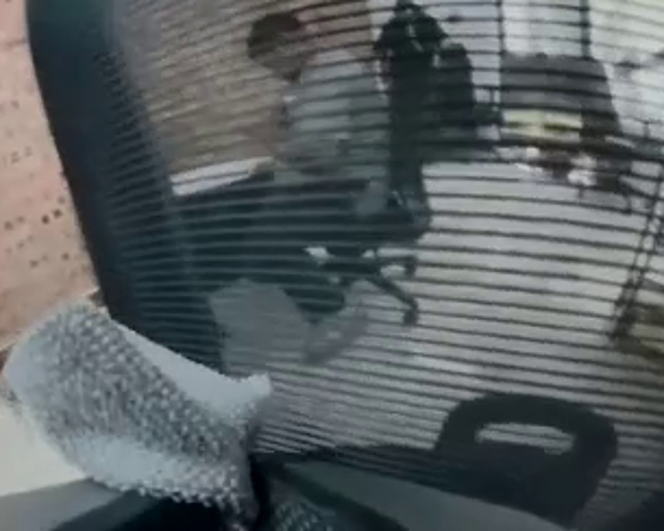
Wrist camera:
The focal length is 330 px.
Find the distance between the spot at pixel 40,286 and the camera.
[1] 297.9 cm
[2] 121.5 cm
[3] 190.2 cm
2
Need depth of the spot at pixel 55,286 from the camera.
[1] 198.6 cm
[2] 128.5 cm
2
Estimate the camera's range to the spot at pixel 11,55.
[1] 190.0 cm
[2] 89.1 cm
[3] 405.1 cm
2
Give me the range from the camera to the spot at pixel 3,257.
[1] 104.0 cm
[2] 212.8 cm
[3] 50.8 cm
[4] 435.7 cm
1
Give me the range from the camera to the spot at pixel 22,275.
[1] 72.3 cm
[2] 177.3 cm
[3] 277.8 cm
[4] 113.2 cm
4
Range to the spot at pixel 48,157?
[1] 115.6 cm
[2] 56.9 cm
1
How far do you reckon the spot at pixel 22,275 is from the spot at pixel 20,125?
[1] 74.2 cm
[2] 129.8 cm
1
